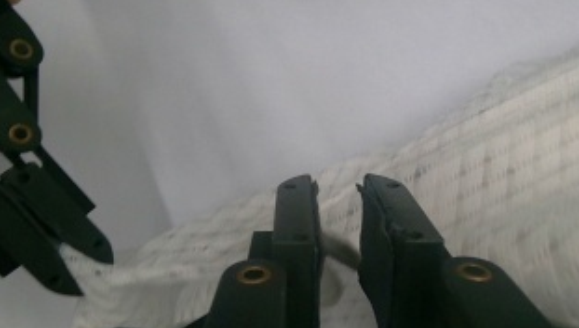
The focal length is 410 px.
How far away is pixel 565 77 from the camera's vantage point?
0.606 ft

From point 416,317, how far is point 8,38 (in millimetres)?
120

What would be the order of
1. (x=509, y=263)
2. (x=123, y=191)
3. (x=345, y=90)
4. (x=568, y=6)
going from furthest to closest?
1. (x=568, y=6)
2. (x=345, y=90)
3. (x=123, y=191)
4. (x=509, y=263)

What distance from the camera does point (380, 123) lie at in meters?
0.194

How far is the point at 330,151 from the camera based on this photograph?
18.7cm

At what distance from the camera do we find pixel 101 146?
0.184 m

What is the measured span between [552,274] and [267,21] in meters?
0.175

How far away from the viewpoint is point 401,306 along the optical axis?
7.5 centimetres

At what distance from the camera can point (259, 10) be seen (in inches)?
8.69

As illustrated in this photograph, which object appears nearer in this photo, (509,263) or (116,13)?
(509,263)

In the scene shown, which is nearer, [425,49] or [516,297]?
[516,297]

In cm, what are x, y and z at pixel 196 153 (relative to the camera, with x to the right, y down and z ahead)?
(-4.2, -0.4, 18.5)

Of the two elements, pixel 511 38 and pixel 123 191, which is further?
pixel 511 38

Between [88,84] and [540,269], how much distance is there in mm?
212

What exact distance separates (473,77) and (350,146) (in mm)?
78

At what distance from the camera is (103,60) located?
0.668 feet

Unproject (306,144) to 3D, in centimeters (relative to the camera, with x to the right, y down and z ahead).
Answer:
(0.8, -0.9, 18.8)

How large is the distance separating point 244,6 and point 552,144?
0.165m

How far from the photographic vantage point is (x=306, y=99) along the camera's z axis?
0.198 metres

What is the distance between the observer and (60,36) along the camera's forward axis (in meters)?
0.208

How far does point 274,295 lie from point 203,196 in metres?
0.119

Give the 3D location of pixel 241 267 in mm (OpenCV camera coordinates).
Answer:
(-8, 18, 71)

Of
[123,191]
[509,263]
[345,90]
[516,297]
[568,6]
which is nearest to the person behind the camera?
[516,297]
